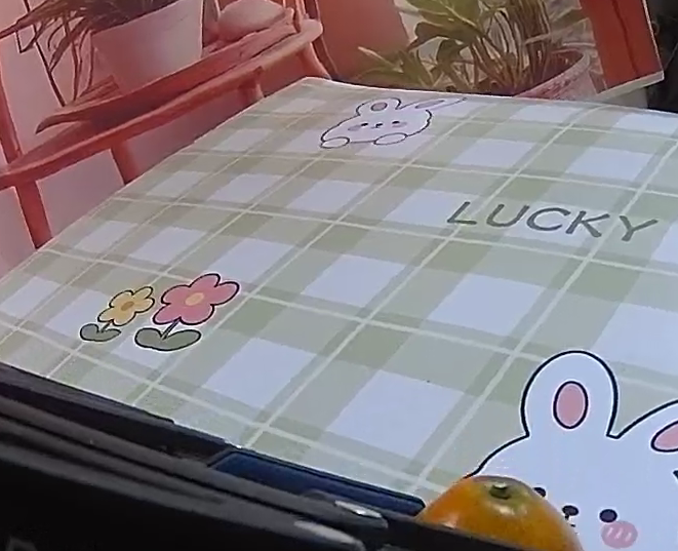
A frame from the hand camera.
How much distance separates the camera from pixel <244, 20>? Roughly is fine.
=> 91 cm
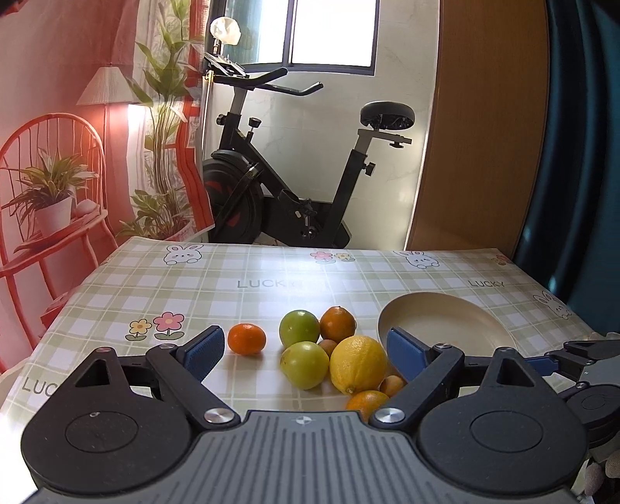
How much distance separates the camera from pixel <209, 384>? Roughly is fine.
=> 26 cm
